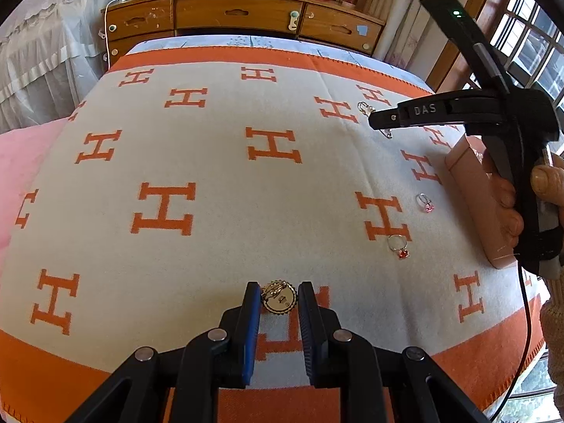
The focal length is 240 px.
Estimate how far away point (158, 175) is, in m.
0.17
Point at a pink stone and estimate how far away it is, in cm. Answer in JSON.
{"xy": [426, 202], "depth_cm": 20.5}
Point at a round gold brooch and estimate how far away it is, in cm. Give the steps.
Position in the image: (278, 297)
Opposite edges: (279, 279), (279, 314)
Size in pixels = 314 - 279 = 35 px
Real size: about 1.9 cm
Depth = focal length * real size / size in pixels = 240 * 1.9 / 35 = 13.0 cm
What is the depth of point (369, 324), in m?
0.14
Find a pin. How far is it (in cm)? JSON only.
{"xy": [363, 106], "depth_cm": 26.8}
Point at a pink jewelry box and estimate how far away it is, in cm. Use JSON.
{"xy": [471, 199], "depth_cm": 21.2}
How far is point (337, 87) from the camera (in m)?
0.28
